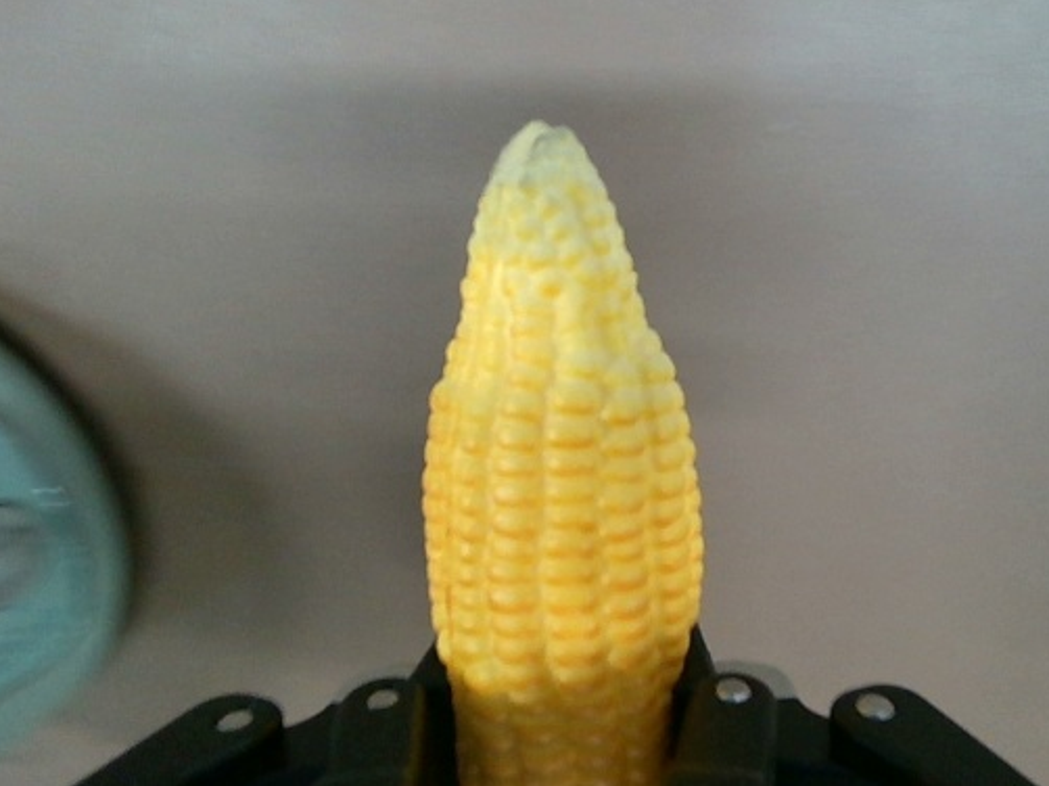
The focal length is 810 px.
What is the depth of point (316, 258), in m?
0.34
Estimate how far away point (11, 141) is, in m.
0.35
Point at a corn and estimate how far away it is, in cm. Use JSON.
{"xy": [558, 477], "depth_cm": 11.4}
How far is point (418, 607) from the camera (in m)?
0.39
